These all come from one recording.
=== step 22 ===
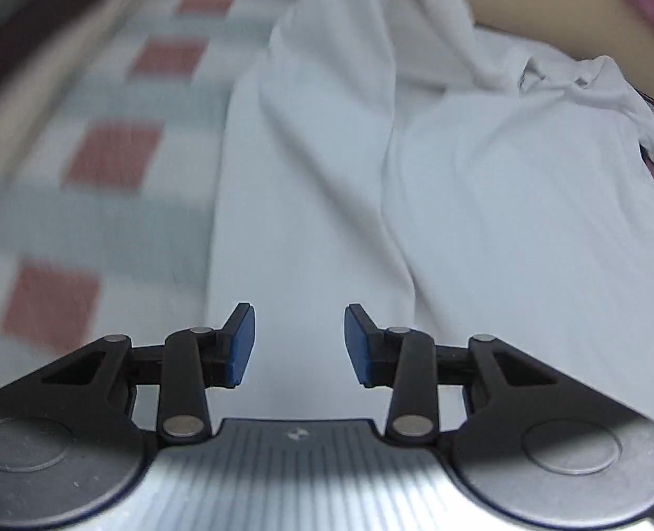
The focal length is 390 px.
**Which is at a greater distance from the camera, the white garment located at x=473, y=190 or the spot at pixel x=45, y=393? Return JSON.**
{"estimate": "white garment located at x=473, y=190"}

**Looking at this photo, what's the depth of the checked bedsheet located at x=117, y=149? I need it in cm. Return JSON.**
{"estimate_cm": 24.6}

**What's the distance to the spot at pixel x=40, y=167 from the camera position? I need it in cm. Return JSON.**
{"estimate_cm": 22.6}

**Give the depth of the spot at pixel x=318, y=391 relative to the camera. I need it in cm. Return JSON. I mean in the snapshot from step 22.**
{"estimate_cm": 19.5}

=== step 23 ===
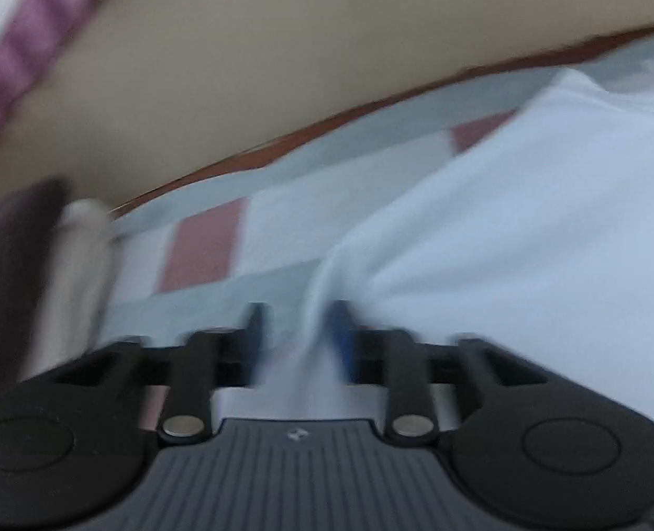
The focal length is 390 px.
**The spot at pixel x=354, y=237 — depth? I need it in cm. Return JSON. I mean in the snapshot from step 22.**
{"estimate_cm": 23.8}

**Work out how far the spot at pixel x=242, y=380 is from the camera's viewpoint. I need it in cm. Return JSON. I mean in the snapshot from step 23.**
{"estimate_cm": 9.2}

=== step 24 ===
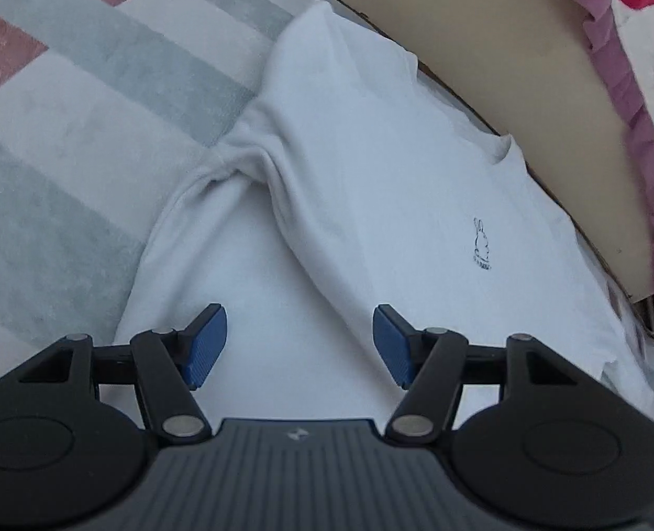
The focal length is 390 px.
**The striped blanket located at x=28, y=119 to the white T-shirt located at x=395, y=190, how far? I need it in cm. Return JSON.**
{"estimate_cm": 22.2}

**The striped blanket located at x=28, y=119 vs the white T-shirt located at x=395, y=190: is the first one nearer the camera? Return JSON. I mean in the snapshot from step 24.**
{"estimate": true}

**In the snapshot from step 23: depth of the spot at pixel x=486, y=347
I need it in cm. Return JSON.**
{"estimate_cm": 9.1}

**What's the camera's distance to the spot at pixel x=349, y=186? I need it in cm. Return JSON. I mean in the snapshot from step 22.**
{"estimate_cm": 25.1}

